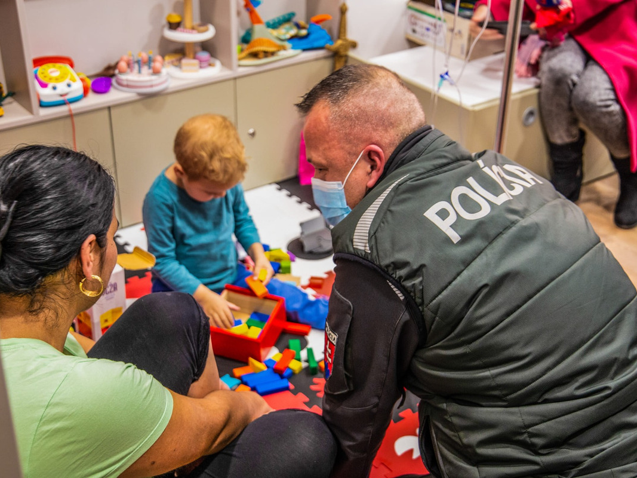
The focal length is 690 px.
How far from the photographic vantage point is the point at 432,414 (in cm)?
124

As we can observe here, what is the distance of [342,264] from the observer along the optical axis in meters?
1.22

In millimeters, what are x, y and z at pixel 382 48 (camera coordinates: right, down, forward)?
(278, -822, 2988)

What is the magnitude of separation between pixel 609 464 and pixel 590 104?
68.6 inches

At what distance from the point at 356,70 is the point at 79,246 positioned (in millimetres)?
657

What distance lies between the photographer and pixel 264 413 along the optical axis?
1519mm

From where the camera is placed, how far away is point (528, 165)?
110 inches

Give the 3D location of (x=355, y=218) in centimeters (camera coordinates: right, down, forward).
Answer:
(6, -4, 121)

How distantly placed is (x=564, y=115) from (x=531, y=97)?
0.14 metres

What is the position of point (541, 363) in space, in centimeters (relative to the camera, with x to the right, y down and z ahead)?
(36, 20, 113)

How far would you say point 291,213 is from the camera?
2680 millimetres

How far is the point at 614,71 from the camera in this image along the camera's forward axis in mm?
2536

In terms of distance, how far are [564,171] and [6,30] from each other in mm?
2102

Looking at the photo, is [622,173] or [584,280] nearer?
[584,280]

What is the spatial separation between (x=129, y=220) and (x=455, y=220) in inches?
66.8

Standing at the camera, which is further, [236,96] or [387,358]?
[236,96]

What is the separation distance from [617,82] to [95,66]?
6.22 ft

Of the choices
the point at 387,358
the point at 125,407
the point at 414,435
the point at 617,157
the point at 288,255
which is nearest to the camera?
the point at 125,407

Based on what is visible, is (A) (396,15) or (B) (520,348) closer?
(B) (520,348)

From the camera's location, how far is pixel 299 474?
130 centimetres

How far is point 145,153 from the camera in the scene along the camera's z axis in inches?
98.1

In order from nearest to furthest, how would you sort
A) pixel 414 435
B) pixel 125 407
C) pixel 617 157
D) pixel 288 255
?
pixel 125 407, pixel 414 435, pixel 288 255, pixel 617 157

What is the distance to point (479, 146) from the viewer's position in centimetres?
260
